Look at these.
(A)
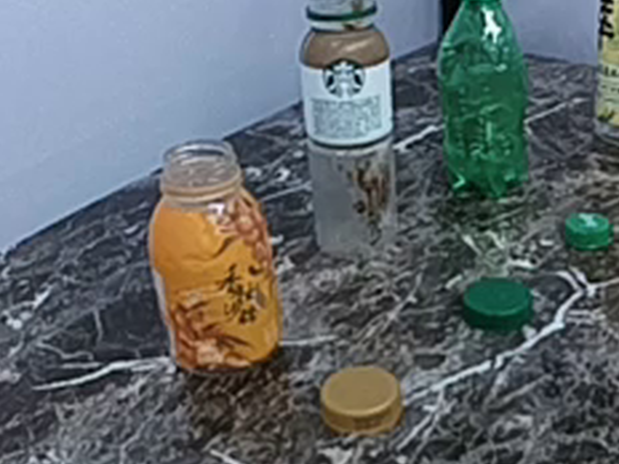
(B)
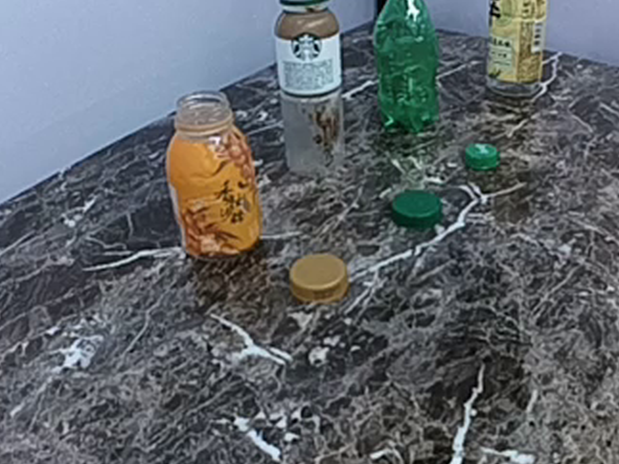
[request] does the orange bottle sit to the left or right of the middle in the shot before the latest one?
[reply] left
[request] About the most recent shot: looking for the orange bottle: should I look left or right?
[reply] left
